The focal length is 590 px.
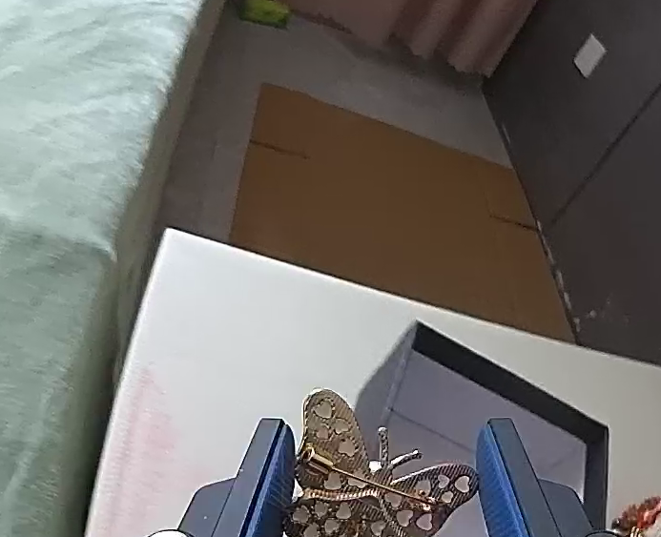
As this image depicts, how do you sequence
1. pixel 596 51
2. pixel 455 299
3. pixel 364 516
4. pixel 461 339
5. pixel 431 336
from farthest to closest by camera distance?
pixel 596 51, pixel 455 299, pixel 461 339, pixel 431 336, pixel 364 516

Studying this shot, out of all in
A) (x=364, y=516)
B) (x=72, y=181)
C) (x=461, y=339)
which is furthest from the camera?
(x=461, y=339)

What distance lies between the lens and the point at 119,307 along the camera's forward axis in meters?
0.292

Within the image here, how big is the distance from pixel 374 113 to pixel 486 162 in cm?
30.8

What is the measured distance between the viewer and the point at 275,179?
1.068 m

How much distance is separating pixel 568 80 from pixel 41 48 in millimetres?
1239

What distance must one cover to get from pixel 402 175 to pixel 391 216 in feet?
0.493

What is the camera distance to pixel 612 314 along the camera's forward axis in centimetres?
98.9

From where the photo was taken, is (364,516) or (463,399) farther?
(463,399)

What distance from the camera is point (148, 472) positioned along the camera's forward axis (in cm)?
20.9

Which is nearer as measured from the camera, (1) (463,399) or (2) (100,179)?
(1) (463,399)

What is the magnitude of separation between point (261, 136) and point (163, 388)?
965 mm

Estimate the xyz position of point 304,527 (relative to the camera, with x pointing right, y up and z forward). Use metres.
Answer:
(-0.006, -0.054, 0.114)

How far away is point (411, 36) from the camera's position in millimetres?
1537

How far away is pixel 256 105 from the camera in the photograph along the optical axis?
1216mm

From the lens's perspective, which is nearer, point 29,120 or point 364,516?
point 364,516

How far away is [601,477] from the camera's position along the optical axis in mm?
214

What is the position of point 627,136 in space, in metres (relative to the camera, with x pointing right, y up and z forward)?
(0.588, 0.268, 1.050)

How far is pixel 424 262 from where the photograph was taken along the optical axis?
3.485 feet

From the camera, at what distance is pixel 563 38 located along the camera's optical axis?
133.8cm

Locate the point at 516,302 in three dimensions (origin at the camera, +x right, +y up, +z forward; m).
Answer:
(0.353, -0.065, 1.079)

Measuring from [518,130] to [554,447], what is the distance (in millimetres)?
1346

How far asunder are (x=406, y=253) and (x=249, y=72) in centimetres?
58.4
